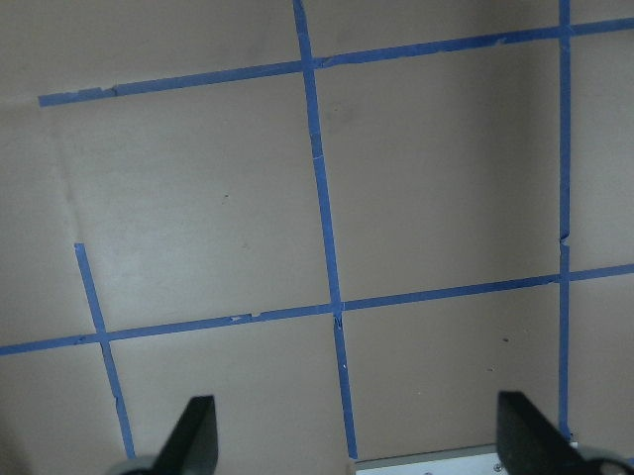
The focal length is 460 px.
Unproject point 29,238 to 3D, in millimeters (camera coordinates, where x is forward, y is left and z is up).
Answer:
(455, 287, -1)

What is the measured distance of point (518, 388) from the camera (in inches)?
19.98

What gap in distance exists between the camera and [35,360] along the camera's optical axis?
1.595 ft

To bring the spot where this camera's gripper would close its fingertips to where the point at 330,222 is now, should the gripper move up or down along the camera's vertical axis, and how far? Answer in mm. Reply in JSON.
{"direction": "up", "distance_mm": 73}

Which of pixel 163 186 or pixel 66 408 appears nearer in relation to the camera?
pixel 163 186

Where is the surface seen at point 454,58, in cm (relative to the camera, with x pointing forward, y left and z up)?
(42.4, -12.4, 16.5)

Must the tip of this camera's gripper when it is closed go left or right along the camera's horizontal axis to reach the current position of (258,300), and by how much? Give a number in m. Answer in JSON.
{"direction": "left", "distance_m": 0.075}

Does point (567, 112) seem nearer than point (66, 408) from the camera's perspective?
Yes

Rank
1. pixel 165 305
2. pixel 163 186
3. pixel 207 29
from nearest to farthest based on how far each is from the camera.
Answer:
pixel 207 29 < pixel 163 186 < pixel 165 305

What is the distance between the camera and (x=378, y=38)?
0.418 m

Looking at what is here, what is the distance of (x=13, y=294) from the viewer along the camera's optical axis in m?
0.468

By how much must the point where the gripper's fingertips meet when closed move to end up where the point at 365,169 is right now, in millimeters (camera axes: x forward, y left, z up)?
(286, -33, 123)

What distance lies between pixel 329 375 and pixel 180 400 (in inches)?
6.46

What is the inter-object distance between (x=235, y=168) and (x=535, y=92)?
0.960 feet

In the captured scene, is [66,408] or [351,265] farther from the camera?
[66,408]

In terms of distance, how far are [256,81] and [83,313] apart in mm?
293

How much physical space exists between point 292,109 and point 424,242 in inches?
7.27

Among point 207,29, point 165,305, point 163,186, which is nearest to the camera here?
point 207,29

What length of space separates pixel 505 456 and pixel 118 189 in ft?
1.350

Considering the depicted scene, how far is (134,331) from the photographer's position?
1.576 ft

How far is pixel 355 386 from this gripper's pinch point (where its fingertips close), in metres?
0.359

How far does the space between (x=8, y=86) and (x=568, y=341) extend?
2.010 feet

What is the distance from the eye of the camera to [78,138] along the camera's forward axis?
1.420 ft

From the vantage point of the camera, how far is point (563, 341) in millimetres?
495

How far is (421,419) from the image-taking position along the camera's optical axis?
51.4 centimetres

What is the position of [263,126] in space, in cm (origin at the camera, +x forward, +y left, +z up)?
(43.4, 5.3, 10.5)

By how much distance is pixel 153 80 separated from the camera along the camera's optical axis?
422mm
